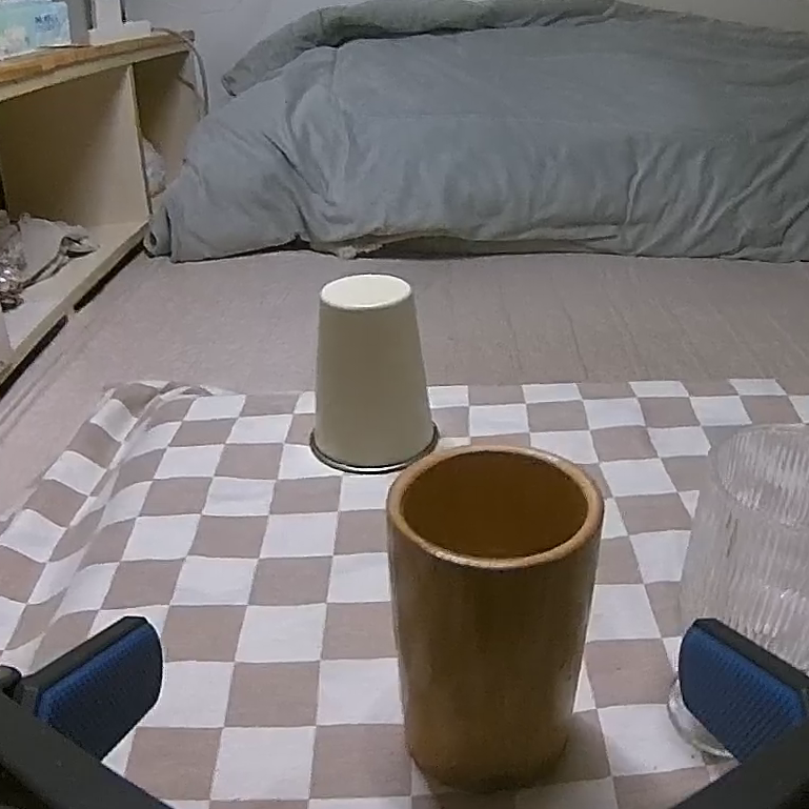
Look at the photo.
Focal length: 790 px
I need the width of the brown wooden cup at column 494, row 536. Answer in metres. 0.065
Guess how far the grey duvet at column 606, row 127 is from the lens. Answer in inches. 42.2
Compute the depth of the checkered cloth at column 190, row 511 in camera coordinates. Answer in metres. 0.450
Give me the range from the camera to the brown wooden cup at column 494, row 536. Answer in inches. 11.5
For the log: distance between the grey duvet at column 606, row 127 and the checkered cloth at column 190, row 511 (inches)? 35.4
